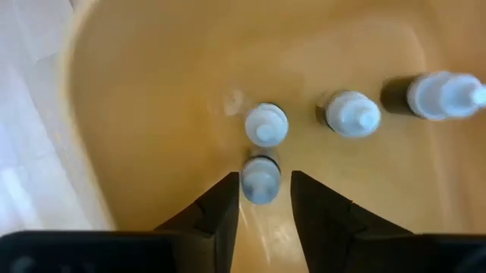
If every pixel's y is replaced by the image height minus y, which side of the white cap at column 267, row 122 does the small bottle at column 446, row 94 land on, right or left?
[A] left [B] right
B
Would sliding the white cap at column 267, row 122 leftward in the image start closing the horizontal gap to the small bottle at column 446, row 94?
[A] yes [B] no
B
